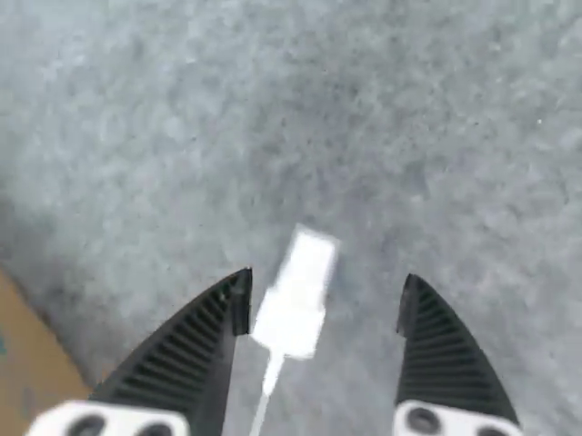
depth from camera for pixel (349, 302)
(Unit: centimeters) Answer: about 15.4 cm
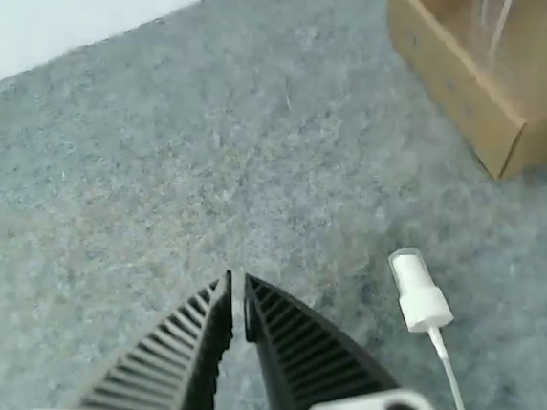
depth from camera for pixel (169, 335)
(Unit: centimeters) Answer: about 9.9 cm
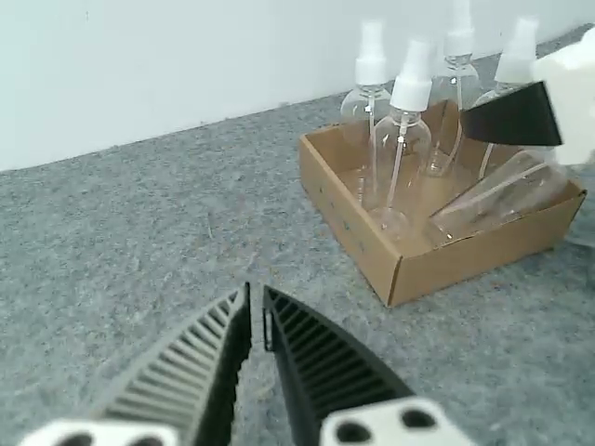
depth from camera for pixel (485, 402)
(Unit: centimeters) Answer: about 22.2 cm
